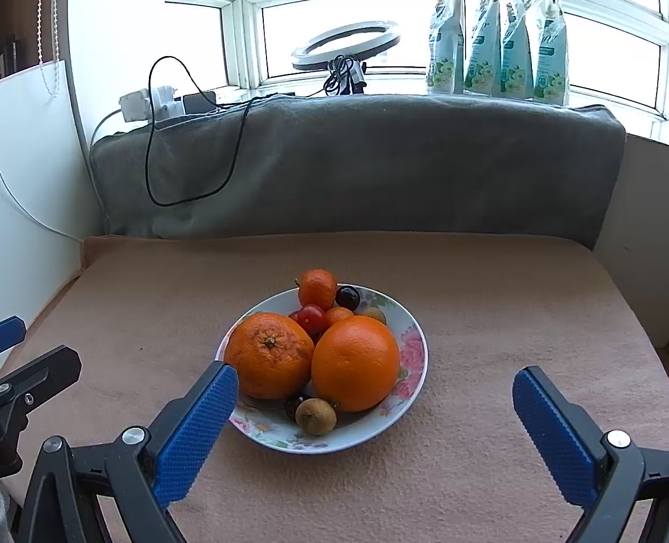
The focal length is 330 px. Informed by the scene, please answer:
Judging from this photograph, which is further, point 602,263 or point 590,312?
point 602,263

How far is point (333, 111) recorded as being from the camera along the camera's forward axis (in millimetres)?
352

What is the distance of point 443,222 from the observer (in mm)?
411

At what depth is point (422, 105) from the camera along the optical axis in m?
0.331

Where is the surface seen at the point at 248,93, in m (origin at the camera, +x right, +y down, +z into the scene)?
(-0.307, -0.604, 0.996)

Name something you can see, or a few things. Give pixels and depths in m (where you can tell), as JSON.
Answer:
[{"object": "dark cherry", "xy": [346, 296], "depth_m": 0.305}, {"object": "ring light", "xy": [346, 40]}, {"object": "small mandarin", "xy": [317, 287], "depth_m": 0.295}, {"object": "black cable", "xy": [148, 148]}, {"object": "kiwi", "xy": [315, 415], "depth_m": 0.205}, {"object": "flowered white plate", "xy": [414, 357], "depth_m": 0.253}]

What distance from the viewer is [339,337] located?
0.231 metres

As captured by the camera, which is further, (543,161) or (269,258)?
(269,258)

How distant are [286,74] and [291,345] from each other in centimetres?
112.9

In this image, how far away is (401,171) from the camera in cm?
37.6

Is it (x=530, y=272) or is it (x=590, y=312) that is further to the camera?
(x=530, y=272)

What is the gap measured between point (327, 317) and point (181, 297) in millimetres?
222

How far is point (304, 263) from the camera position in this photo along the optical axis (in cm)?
41.8

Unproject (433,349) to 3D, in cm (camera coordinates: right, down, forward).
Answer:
(8.9, 7.1, 28.6)

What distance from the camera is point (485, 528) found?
149mm

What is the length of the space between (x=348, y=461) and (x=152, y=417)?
183mm

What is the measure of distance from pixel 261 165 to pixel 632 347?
477mm

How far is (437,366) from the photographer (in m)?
0.269
